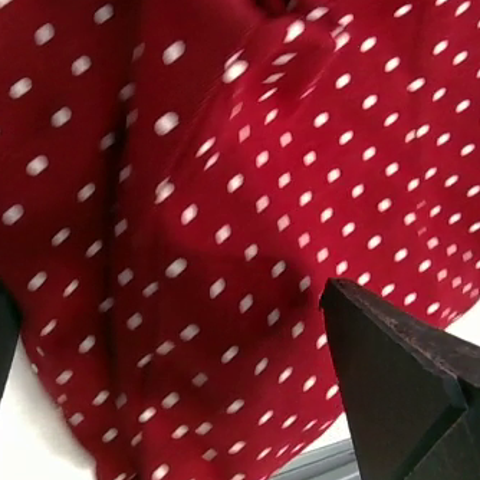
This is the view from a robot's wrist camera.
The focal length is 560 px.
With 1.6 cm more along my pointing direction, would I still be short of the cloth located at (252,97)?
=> Yes
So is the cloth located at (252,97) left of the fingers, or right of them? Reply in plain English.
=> With respect to the fingers, the cloth located at (252,97) is located on the right.
